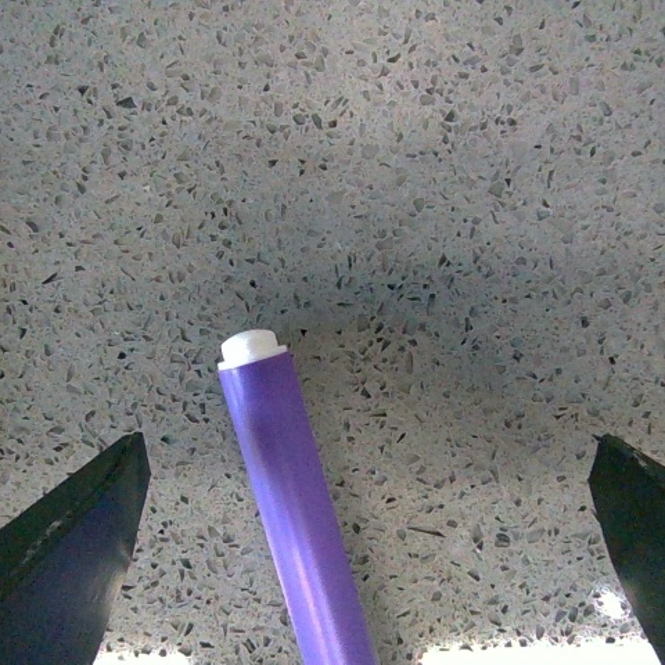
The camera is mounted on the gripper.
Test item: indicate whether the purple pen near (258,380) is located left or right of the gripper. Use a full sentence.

From the hand's current position, the purple pen near (258,380) is to the left.

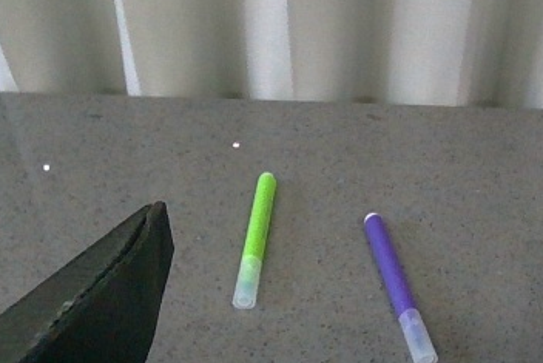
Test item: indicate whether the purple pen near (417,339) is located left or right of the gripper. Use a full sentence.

From the hand's current position, the purple pen near (417,339) is to the right.

